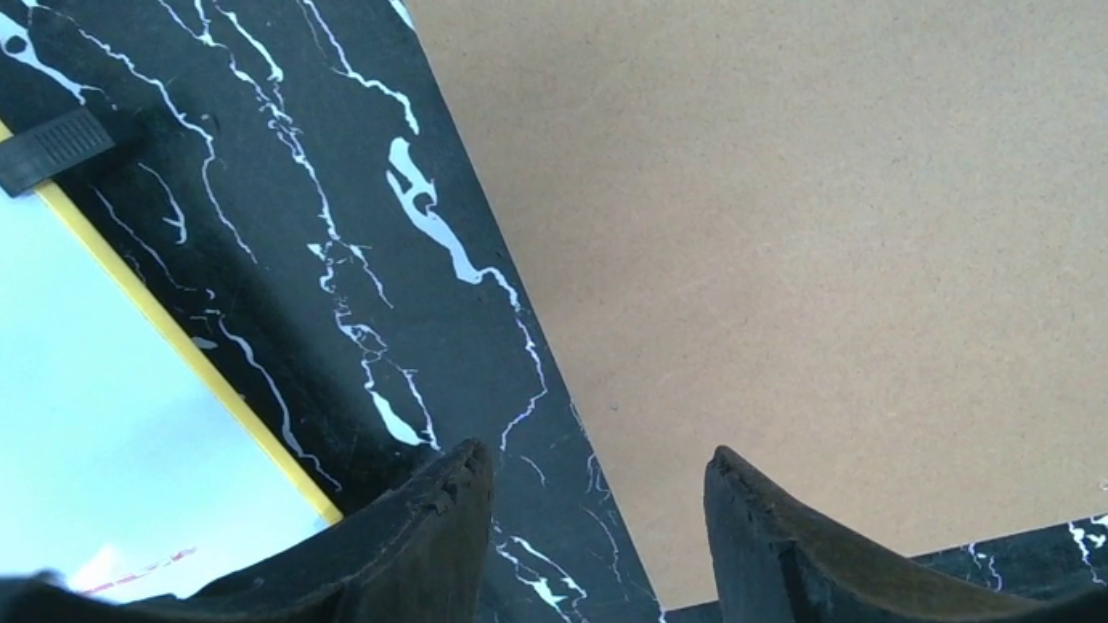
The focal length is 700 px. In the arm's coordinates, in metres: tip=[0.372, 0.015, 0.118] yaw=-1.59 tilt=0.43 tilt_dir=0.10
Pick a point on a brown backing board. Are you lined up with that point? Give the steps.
Brown backing board: pixel (900, 206)
Going straight down, the gripper lands at: (613, 299)
Offset right in the image ≈ 0.088 m
Offset up in the image ≈ 0.034 m
Image right, in the arm's axes = (cos(yaw), sin(yaw)) = (cos(-1.59), sin(-1.59)) = (-0.019, -1.000)
Image up, in the arm's axes = (-sin(yaw), cos(yaw)) = (1.000, -0.019)
Move = offset right * image right + offset up * image up = 0.088 * (-0.019, -1.000) + 0.034 * (1.000, -0.019) = (0.032, -0.089) m
Goal = tip + move = (0.372, 0.015) + (0.032, -0.089) = (0.404, -0.074) m
Distance to move = sqrt(0.032^2 + (-0.089)^2) = 0.095 m
Lined up (within 0.02 m)? 0.095 >= 0.02, so no
